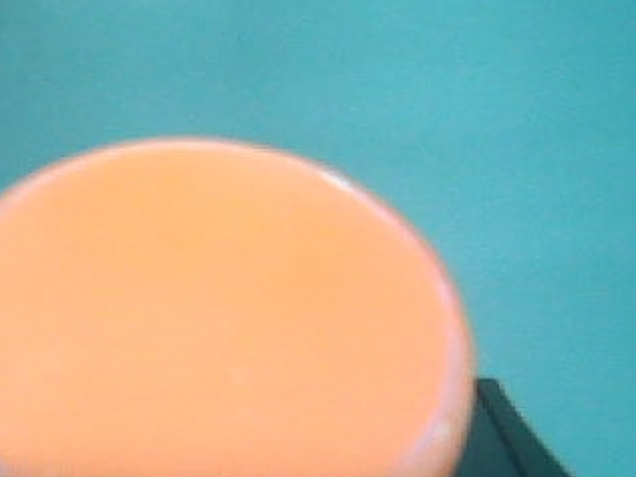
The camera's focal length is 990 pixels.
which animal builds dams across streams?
beaver
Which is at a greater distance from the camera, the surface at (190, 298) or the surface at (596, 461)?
surface at (596, 461)
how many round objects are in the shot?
one
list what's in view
round orange object, dark angular thing, teal background
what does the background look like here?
It's a plain teal surface with no clear pattern.
